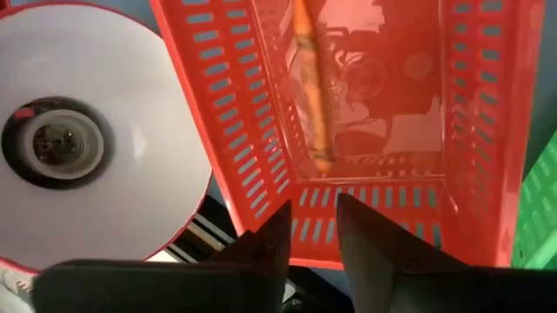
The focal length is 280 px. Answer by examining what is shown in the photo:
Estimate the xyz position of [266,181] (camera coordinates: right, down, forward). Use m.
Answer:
(-0.008, 0.012, 0.161)

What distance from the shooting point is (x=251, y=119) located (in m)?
0.147

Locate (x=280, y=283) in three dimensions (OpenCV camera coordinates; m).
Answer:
(0.000, 0.031, 0.071)

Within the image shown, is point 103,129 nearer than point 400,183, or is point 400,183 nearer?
point 400,183

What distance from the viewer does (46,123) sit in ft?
0.520

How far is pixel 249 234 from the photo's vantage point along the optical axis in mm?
71

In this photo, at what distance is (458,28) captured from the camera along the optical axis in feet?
0.355

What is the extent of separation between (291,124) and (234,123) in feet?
0.135

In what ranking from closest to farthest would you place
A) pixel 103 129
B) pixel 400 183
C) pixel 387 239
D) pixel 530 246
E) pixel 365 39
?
pixel 387 239, pixel 530 246, pixel 365 39, pixel 400 183, pixel 103 129

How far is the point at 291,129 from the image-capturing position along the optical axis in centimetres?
16.8

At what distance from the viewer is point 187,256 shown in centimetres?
24.6

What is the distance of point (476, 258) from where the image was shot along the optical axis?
110mm

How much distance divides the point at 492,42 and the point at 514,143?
3.1 centimetres

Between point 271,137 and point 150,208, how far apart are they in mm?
85

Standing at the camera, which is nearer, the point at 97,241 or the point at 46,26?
the point at 46,26

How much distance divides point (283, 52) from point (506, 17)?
9.7 cm

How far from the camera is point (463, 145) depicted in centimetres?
11.9

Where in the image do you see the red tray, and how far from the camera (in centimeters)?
[382, 130], 15.1 centimeters
